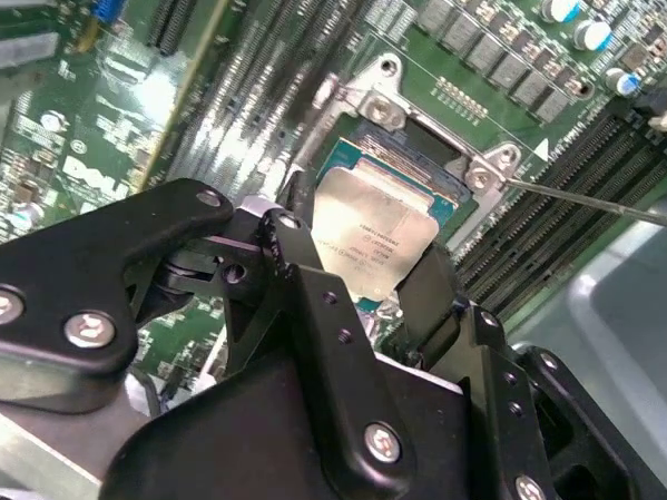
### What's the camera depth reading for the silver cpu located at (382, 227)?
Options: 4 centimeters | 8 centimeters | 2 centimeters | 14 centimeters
14 centimeters

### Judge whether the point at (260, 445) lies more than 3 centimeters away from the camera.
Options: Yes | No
Yes

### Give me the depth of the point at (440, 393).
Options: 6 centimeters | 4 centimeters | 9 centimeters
9 centimeters

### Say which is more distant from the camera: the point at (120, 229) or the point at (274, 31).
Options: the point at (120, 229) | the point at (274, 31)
the point at (274, 31)

